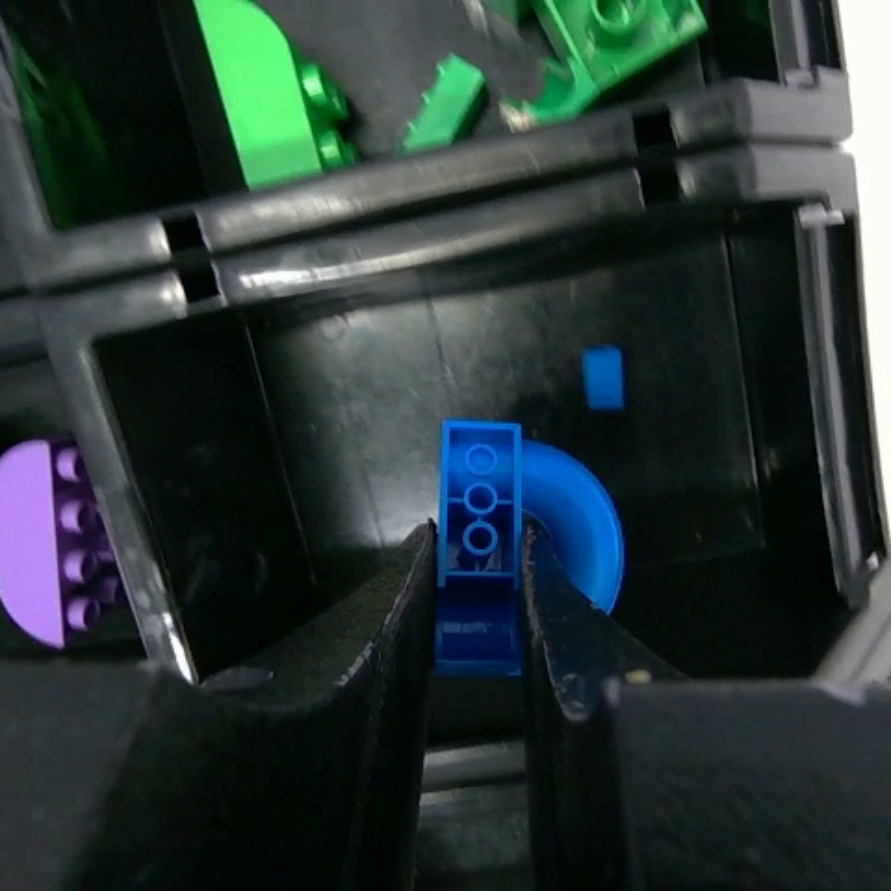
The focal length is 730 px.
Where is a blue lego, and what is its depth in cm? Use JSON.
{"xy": [604, 361], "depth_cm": 20.0}
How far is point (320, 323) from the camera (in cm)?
21.6
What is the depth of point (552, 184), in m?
0.133
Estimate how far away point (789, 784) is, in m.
0.031
